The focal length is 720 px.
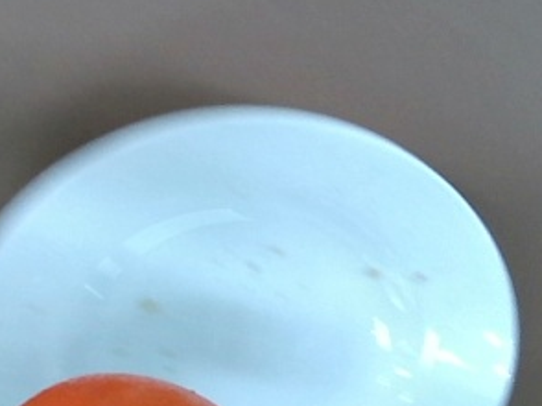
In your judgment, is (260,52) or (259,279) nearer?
(260,52)

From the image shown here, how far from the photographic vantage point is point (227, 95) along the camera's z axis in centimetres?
27.5

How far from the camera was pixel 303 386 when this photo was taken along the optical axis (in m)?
0.310

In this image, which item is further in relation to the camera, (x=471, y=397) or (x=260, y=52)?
(x=471, y=397)

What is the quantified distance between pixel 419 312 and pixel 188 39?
0.140 metres

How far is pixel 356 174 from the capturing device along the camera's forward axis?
264 millimetres

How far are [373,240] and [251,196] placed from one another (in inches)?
1.94

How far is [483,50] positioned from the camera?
0.286m

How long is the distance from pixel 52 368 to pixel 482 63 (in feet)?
0.691

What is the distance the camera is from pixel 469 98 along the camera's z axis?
292 millimetres

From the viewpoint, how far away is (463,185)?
0.305 m

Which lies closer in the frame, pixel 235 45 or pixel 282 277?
pixel 235 45

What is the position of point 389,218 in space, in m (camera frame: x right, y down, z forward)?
(0.043, 0.006, 0.275)

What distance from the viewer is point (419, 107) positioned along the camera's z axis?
29.0 centimetres

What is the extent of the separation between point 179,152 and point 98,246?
5.3 centimetres

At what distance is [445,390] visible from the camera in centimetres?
30.6

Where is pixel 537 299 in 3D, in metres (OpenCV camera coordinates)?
(0.116, 0.044, 0.333)

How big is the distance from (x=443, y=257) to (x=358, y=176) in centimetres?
4.9

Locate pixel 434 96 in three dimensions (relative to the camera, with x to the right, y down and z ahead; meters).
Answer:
(0.061, -0.040, 0.289)

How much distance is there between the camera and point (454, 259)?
28.3 centimetres
